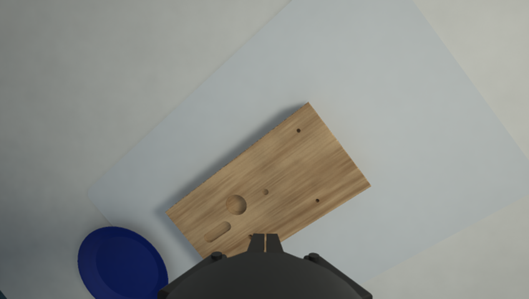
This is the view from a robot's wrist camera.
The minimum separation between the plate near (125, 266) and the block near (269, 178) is 6.2 cm.
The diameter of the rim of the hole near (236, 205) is 2.5 cm.
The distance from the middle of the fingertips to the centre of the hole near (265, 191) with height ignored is 3.2 cm.
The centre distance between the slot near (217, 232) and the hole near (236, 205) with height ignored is 4.3 cm.
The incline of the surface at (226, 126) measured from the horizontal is 0 deg.
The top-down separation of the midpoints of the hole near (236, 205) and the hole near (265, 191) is 3.8 cm.
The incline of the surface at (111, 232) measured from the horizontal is 27 deg.
